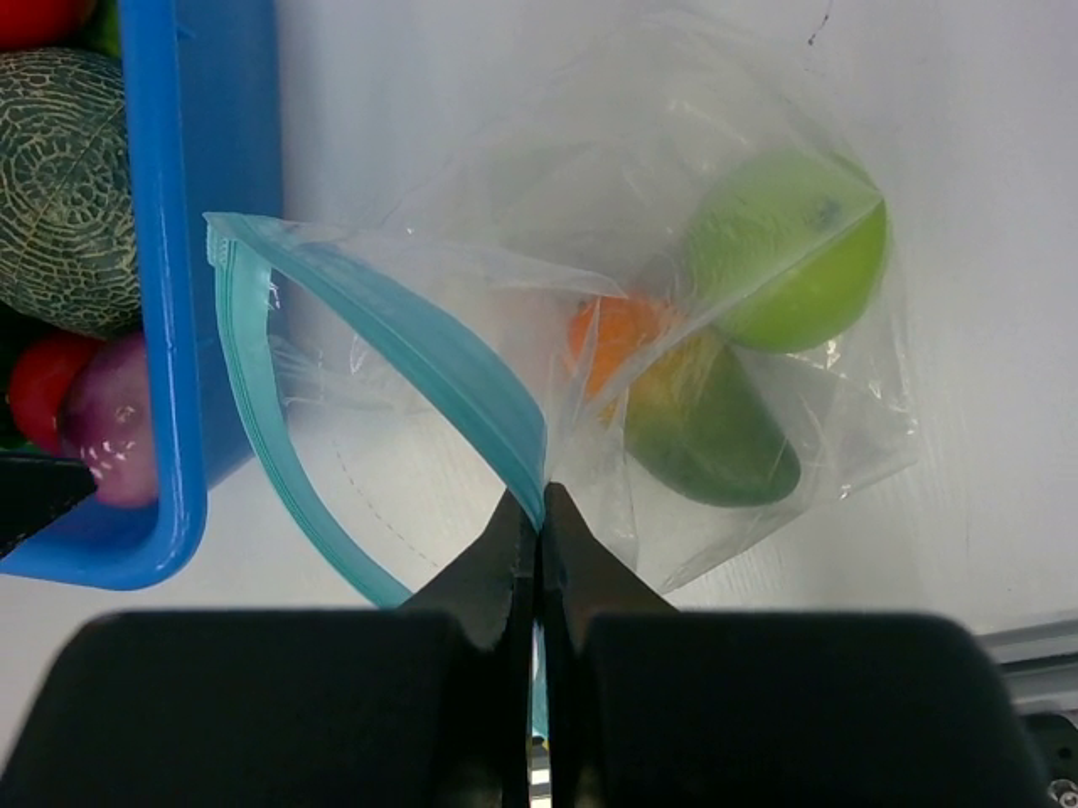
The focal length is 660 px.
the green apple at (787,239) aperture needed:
8.8 cm.
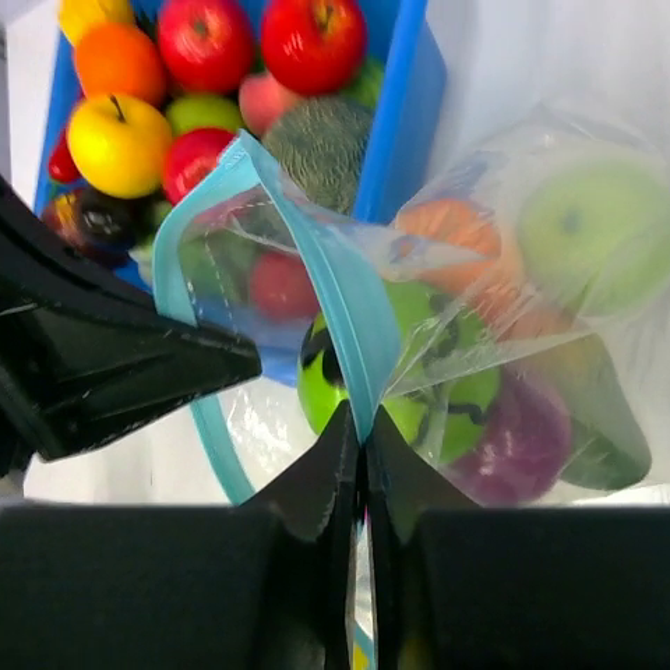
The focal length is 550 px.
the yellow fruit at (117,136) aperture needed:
7.6 cm.
